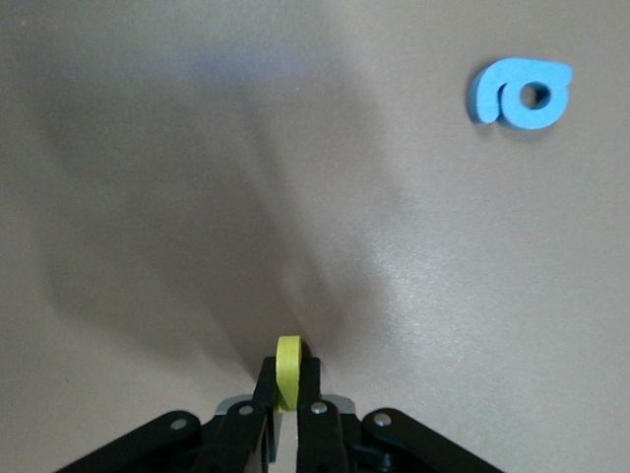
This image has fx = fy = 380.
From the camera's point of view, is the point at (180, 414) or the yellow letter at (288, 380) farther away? yellow letter at (288, 380)
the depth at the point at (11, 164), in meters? 0.145
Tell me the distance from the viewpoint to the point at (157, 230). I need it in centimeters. 15.0
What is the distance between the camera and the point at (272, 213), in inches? 5.9
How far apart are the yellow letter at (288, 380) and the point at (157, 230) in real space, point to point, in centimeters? 7.8
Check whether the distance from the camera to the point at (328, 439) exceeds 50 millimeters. Yes.
